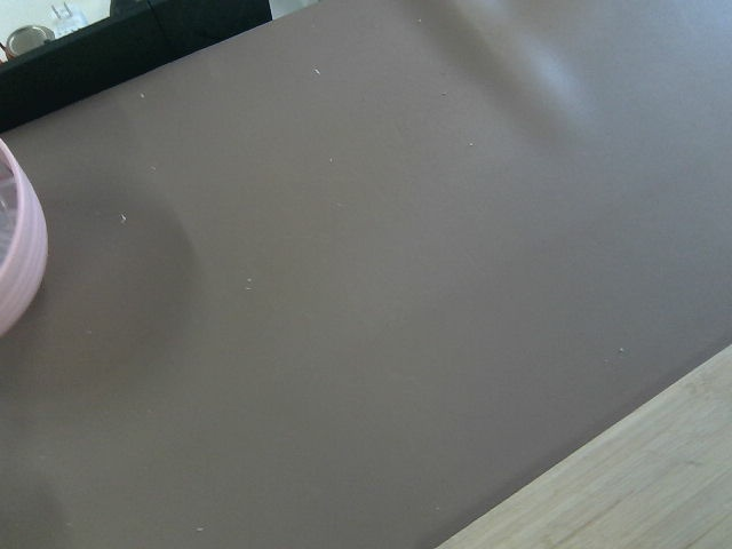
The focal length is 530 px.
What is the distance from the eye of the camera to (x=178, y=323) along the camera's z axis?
1.364ft

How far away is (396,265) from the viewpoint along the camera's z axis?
433 mm

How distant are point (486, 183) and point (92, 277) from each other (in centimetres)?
33.6

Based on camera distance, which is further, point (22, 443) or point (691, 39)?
point (691, 39)

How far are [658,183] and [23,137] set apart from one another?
56.0 cm

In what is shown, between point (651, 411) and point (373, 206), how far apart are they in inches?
10.37

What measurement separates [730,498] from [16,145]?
631 mm

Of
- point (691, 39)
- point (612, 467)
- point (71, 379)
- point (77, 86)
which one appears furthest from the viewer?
point (691, 39)

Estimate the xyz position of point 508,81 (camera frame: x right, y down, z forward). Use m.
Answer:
(0.132, -0.182, 0.495)

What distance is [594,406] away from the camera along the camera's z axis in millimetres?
398

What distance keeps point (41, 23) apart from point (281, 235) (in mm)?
410

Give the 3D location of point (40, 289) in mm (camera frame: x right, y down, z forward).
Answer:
(-260, 10, 423)

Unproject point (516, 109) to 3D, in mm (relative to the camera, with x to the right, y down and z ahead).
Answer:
(136, -154, 485)

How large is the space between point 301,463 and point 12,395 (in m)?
0.223

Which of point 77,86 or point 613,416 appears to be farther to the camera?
point 77,86

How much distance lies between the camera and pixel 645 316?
1.384 ft

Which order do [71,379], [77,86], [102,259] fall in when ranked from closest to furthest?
[71,379] < [102,259] < [77,86]

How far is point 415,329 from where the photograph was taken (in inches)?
16.38

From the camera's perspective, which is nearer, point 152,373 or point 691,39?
point 152,373

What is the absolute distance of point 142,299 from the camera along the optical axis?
422 mm

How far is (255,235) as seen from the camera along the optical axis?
441mm

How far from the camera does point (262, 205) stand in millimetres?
450

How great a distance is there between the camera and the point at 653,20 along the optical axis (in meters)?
0.520
